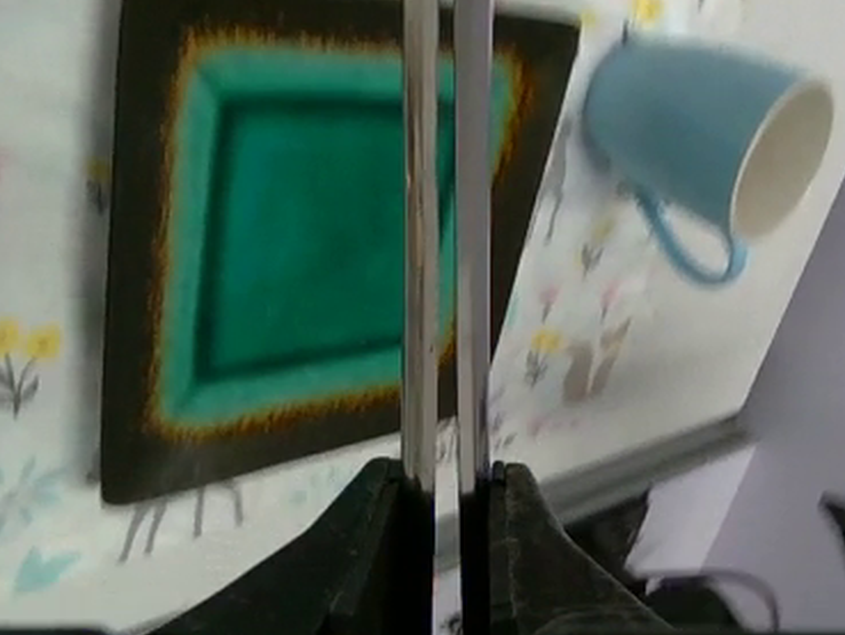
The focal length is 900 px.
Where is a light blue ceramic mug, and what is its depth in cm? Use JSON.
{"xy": [715, 131], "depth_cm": 41.0}
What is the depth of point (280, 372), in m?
0.400
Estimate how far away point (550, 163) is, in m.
0.463
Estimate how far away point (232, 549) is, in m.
0.454
